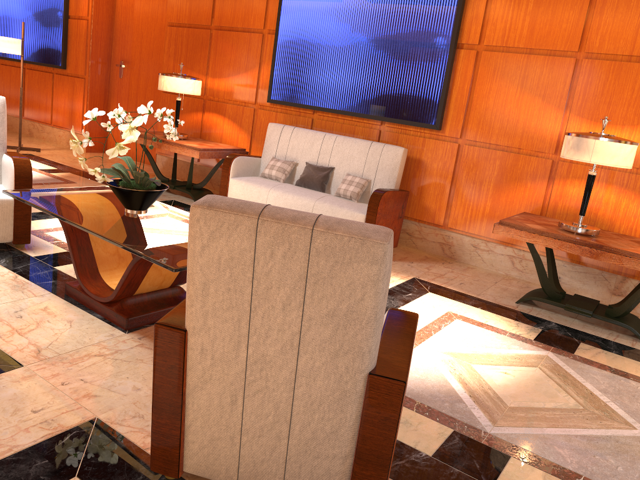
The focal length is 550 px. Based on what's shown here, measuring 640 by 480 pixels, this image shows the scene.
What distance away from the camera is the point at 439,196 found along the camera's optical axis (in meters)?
5.04

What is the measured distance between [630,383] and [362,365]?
7.40 ft

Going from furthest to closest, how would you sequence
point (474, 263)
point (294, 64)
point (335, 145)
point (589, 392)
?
1. point (294, 64)
2. point (335, 145)
3. point (474, 263)
4. point (589, 392)

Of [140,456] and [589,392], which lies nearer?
[140,456]

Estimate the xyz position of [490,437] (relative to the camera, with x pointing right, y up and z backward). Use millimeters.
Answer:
(709, -910, -2297)

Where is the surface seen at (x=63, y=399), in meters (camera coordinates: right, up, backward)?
(-0.99, -0.70, -2.13)

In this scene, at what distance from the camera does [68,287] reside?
3062 millimetres

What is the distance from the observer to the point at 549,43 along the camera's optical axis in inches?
173

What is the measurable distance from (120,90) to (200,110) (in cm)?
207

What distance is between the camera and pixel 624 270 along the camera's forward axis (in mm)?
4257

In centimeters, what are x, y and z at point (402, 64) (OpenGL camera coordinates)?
(75, 141, -506)

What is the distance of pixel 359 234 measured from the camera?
1375mm

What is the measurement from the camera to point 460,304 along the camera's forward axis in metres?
3.87

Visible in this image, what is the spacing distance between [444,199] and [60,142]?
6165 millimetres

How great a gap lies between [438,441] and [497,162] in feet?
9.96

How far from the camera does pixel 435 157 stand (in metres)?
5.02

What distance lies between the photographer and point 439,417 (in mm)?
2387

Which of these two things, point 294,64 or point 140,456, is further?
point 294,64

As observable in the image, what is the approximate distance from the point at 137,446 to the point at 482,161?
3.74 meters

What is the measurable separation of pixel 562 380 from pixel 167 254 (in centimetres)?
212

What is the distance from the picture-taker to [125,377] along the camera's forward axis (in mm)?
2346

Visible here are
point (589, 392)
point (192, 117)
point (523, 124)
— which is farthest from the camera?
point (192, 117)
